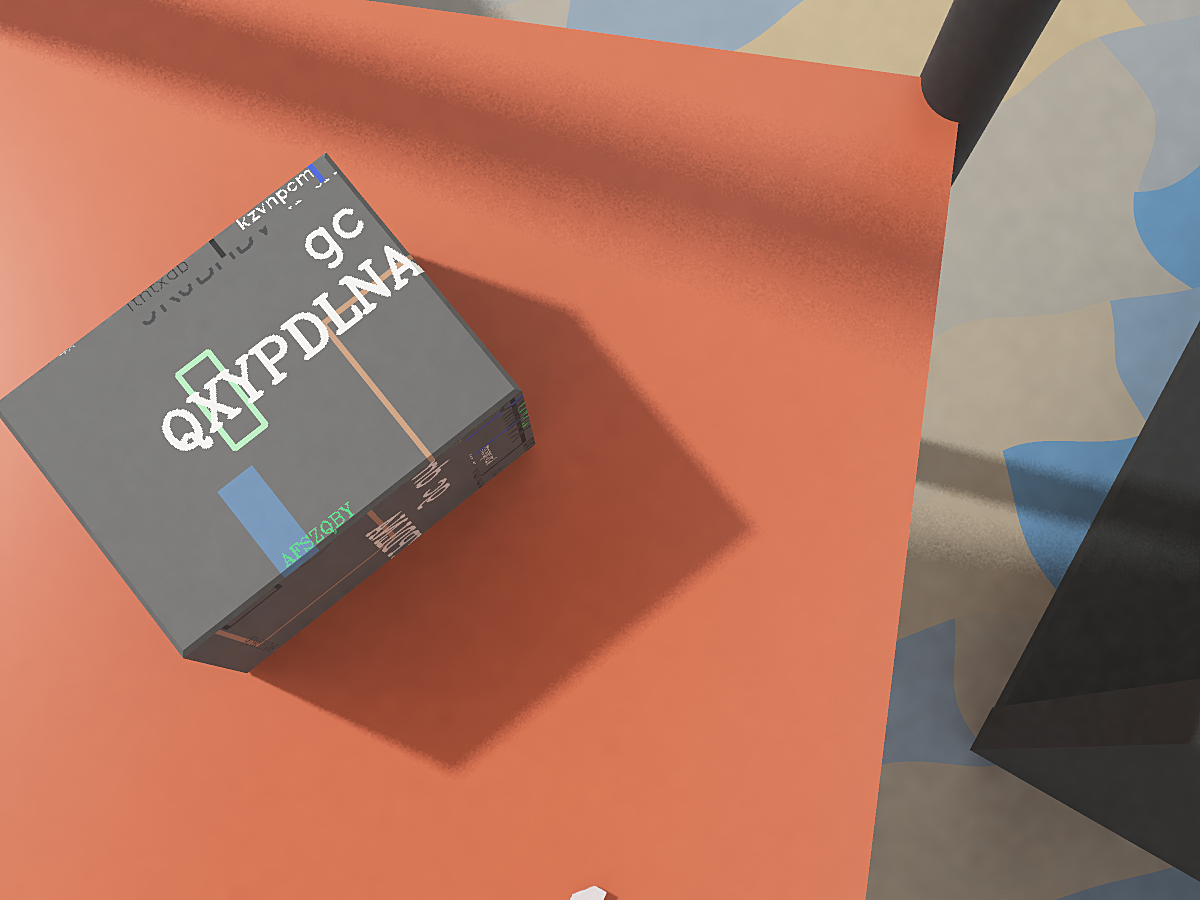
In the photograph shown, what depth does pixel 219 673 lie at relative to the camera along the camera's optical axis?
301 mm

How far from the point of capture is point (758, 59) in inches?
12.59

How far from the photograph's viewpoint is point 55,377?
10.33 inches

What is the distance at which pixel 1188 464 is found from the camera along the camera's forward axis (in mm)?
625

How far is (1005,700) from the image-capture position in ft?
2.013

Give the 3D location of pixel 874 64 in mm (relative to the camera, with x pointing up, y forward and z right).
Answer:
(151, 671, 107)

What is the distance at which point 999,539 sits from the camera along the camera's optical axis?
0.638 m

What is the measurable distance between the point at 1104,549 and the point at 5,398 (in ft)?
1.481

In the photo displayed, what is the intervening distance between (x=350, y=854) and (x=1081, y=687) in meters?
0.382

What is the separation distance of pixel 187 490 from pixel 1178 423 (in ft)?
1.506

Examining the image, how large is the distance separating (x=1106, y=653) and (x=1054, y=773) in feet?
0.236

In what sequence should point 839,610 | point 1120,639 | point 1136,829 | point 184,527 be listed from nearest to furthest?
point 184,527, point 839,610, point 1136,829, point 1120,639

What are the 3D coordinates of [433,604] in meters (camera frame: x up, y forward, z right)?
(-0.027, 0.302, -0.029)

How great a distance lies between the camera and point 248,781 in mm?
297

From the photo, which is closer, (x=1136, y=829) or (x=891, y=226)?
(x=891, y=226)

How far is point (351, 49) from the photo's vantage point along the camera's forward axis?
0.321 metres

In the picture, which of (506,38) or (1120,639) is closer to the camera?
(506,38)
